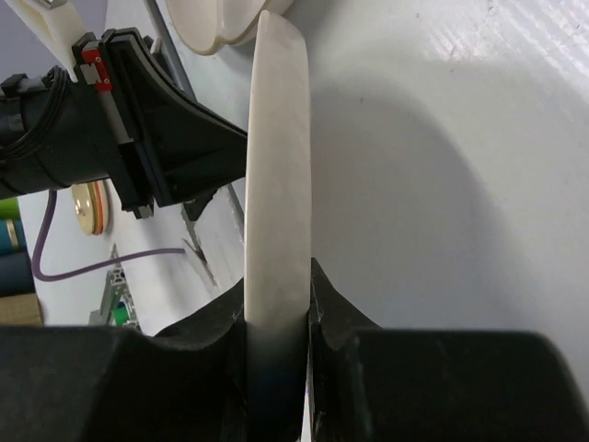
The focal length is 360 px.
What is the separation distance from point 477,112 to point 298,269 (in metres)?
0.12

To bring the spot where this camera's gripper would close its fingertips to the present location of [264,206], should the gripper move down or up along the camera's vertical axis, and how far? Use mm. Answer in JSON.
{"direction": "up", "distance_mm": 22}

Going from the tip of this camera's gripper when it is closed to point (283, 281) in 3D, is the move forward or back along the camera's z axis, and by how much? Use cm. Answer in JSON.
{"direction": "back", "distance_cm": 6.0}

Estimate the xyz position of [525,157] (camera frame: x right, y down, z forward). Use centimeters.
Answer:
(9.1, -2.5, 14.6)

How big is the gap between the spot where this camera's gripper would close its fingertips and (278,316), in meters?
0.06

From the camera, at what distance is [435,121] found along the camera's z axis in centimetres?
17.2

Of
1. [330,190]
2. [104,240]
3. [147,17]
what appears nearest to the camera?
[330,190]

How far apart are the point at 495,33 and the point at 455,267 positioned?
104 millimetres

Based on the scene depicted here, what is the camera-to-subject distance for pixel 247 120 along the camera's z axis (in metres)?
0.30

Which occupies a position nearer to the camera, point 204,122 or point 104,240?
point 204,122

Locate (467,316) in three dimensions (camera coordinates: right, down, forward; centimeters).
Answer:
(8.1, 4.7, 17.5)

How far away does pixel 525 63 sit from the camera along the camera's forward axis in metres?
0.14

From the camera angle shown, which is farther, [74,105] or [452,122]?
[74,105]

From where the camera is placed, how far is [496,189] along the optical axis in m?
0.16

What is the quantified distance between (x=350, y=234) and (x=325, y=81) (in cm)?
9.6

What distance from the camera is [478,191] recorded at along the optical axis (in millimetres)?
162

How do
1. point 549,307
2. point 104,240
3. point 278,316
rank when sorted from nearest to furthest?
point 278,316 → point 549,307 → point 104,240

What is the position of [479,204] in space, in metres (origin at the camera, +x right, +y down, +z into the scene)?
(0.080, -0.006, 0.163)

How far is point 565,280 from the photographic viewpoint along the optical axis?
0.14m

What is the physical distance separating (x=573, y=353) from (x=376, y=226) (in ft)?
0.34

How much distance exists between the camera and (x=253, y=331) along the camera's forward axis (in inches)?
3.25

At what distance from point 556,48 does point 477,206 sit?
0.07 m

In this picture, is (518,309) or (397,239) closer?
(518,309)

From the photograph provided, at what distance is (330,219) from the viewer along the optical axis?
0.24 meters

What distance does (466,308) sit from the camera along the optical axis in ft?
0.58

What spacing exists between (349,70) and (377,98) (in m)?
0.03

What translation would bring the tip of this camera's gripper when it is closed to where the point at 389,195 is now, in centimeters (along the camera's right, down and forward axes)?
(5.3, -3.1, 4.9)
